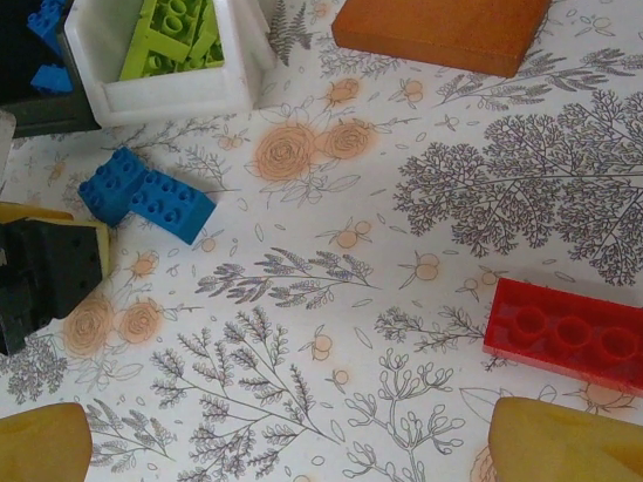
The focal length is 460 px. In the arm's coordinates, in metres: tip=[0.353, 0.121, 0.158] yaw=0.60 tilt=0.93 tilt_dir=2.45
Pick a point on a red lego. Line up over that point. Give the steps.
Red lego: pixel (592, 340)
Where the gripper would land: (391, 446)
Gap right in the image: about 0.088 m
Gap up in the image: about 0.037 m
Image right, in the arm's axes = (cos(yaw), sin(yaw)) = (cos(0.60), sin(0.60)) = (0.825, 0.565)
Image up, in the arm's axes = (-sin(yaw), cos(yaw)) = (-0.565, 0.825)
Move = gap right * image right + gap up * image up = 0.088 * (0.825, 0.565) + 0.037 * (-0.565, 0.825) = (0.052, 0.080) m
Target = tip + move = (0.353, 0.121) + (0.052, 0.080) = (0.405, 0.201) m
Length of the move = sqrt(0.052^2 + 0.080^2) = 0.095 m
Lined up already (within 0.02 m)? 0.095 >= 0.02, so no
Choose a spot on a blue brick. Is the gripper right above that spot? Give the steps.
Blue brick: pixel (108, 194)
Where the gripper would land: (391, 446)
Gap right in the image: about -0.166 m
Gap up in the image: about 0.160 m
Image right, in the arm's axes = (cos(yaw), sin(yaw)) = (cos(0.60), sin(0.60)) = (0.825, 0.565)
Image up, in the arm's axes = (-sin(yaw), cos(yaw)) = (-0.565, 0.825)
Move = gap right * image right + gap up * image up = -0.166 * (0.825, 0.565) + 0.160 * (-0.565, 0.825) = (-0.227, 0.038) m
Target = tip + move = (0.353, 0.121) + (-0.227, 0.038) = (0.126, 0.159) m
Length of the move = sqrt((-0.227)^2 + 0.038^2) = 0.230 m
Lined up (within 0.02 m)? 0.230 >= 0.02, so no
